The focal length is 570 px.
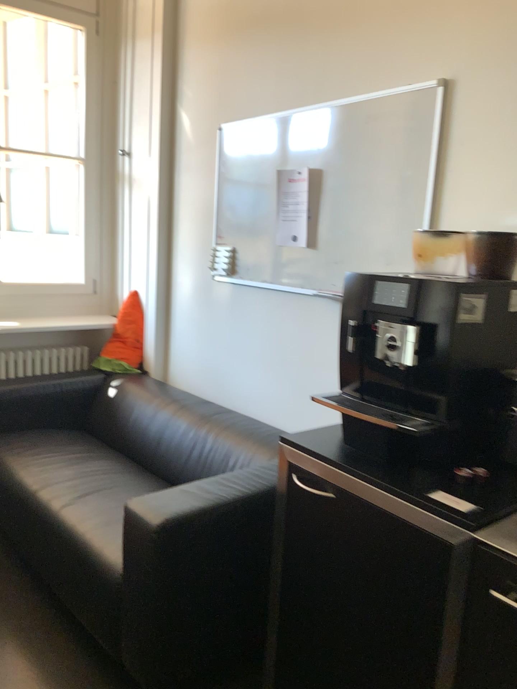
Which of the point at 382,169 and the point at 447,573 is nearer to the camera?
the point at 447,573

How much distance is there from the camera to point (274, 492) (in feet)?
5.33

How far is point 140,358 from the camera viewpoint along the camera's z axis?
10.7ft

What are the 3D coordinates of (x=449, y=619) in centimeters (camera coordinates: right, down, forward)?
(38, 55, 114)

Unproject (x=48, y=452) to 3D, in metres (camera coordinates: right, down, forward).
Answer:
(-0.94, 0.49, 2.57)

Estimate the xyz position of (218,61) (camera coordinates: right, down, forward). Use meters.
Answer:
(-0.19, -1.30, 2.65)

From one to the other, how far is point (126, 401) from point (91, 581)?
1.13 meters

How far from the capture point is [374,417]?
1388 millimetres

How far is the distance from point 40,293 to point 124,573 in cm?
214

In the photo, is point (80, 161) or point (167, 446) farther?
point (80, 161)

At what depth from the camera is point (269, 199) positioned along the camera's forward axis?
7.83 ft

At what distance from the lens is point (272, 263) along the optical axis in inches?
94.5

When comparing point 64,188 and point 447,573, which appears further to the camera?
point 64,188

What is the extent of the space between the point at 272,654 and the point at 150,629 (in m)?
0.36

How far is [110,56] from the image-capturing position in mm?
3373

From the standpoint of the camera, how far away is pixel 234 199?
2584 mm

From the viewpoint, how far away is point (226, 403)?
9.05ft

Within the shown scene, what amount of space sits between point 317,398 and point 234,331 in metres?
1.14

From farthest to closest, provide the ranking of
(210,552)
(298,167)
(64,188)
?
1. (64,188)
2. (298,167)
3. (210,552)

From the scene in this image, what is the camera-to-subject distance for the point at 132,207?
3408 millimetres

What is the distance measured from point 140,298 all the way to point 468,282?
7.45ft

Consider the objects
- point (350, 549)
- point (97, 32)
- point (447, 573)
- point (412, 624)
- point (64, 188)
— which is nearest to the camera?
point (447, 573)

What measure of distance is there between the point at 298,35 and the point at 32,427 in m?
2.21
